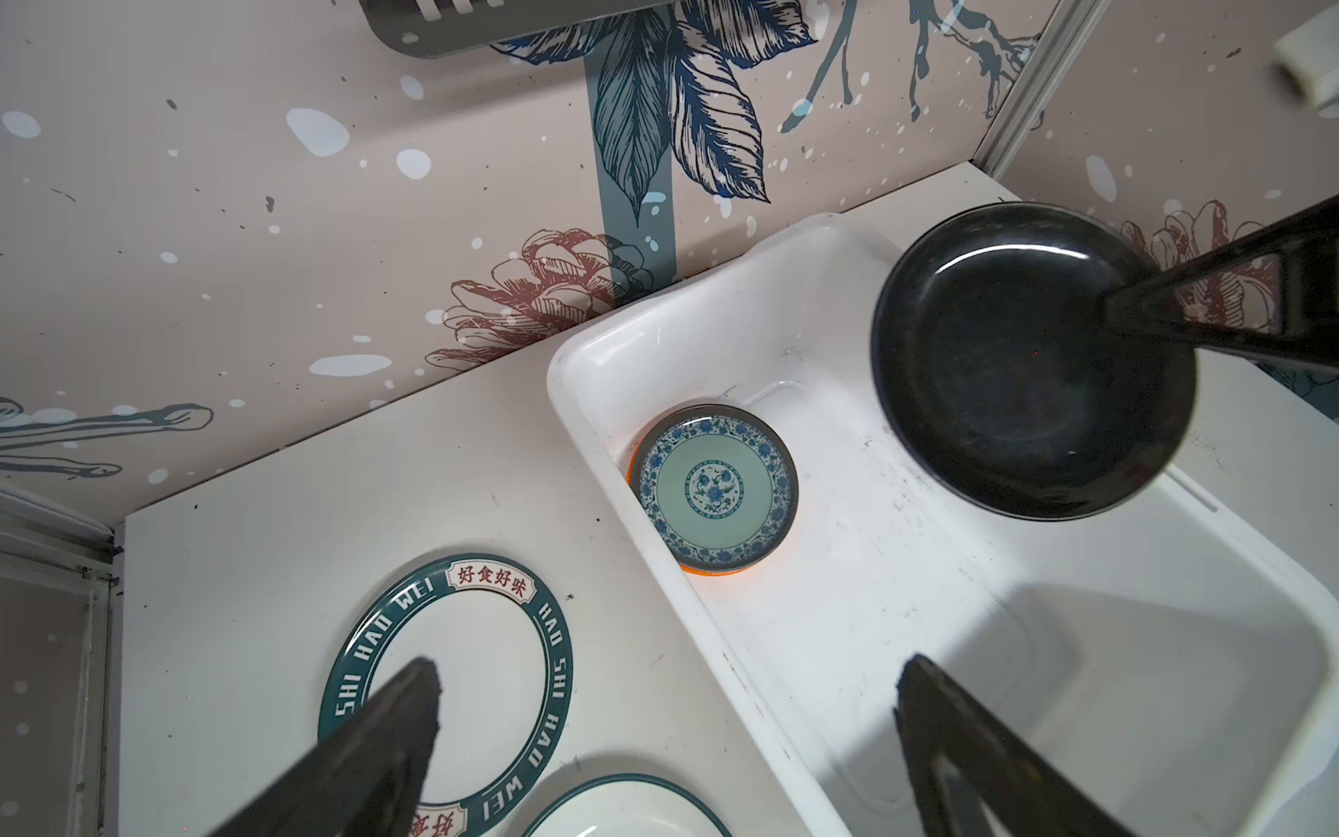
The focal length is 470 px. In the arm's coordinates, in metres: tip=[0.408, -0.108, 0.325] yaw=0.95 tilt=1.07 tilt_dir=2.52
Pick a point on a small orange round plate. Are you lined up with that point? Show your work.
Small orange round plate: at (724, 563)
Going straight down, the gripper lands at: (660, 735)
Offset right in the image ~ 0.054 m
Offset up in the image ~ 0.112 m
Image right, in the arm's axes = (cos(yaw), sin(yaw)) = (cos(0.95), sin(0.95)) = (0.582, 0.813)
Image up, in the arm's axes = (-sin(yaw), cos(yaw)) = (-0.813, 0.582)
Move = offset right * image right + offset up * image up = 0.054 * (0.582, 0.813) + 0.112 * (-0.813, 0.582) = (-0.060, 0.109) m
Goal = tip + move = (0.408, -0.108) + (-0.060, 0.109) = (0.348, 0.001) m
Length of the move = sqrt((-0.060)**2 + 0.109**2) = 0.124 m
Lined up (within 0.02 m)? 0.124 >= 0.02, so no
